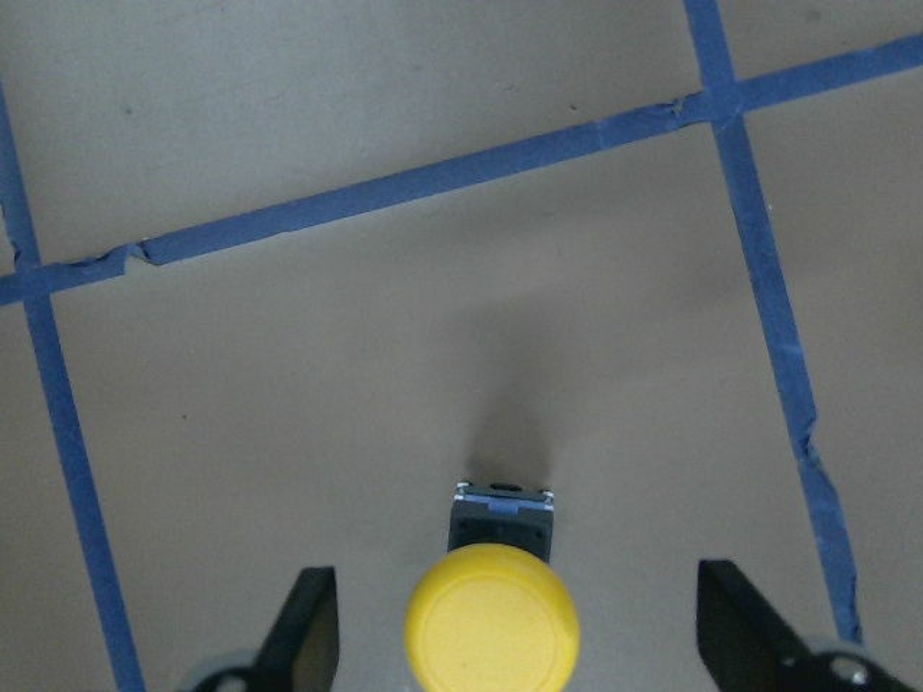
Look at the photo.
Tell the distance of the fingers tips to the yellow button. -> 1.0 cm in a straight line.
